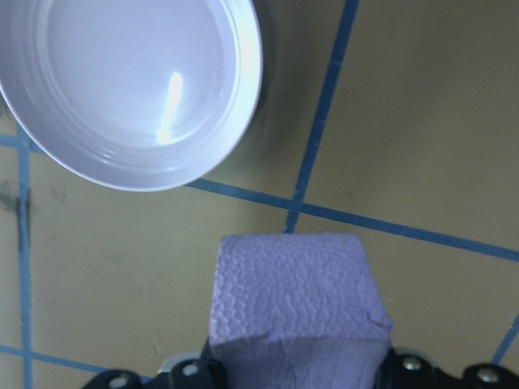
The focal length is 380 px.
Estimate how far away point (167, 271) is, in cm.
35.9
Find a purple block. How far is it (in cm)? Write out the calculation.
Position in the image: (302, 322)
Edge pixels: (212, 311), (385, 311)
Span in the image = 385 - 212 = 173 px
Actual span ≈ 5.9 cm
Distance = focal length · actual span / span in the image = 380 · 5.9 / 173 = 13.0 cm
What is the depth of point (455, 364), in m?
0.383
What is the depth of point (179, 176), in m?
0.300
